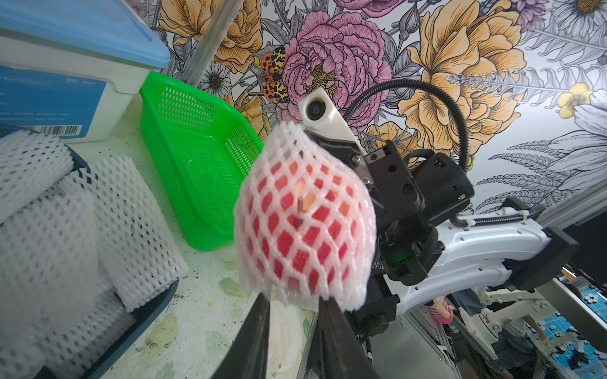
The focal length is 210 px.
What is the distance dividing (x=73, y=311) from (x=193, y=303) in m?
0.156

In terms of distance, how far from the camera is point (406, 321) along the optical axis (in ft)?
2.246

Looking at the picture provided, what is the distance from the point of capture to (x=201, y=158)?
0.500 metres

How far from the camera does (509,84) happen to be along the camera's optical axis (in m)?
0.515

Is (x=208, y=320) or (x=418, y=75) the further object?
(x=418, y=75)

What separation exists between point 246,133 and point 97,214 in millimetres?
402

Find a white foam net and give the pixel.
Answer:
(302, 223)

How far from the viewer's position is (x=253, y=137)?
0.560 meters

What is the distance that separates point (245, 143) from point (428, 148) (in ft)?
1.676

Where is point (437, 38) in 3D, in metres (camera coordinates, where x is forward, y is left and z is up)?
(0.536, -0.353, 0.342)

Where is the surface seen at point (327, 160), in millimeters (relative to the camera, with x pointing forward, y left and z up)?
(102, -15, 10)

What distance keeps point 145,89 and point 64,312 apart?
326mm

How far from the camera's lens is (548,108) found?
1.651 feet

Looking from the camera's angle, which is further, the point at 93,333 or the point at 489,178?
the point at 489,178

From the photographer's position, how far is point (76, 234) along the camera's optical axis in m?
0.172

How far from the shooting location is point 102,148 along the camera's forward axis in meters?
0.347

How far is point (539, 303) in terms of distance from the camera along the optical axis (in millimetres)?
873

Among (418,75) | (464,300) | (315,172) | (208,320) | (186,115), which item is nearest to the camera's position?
(315,172)
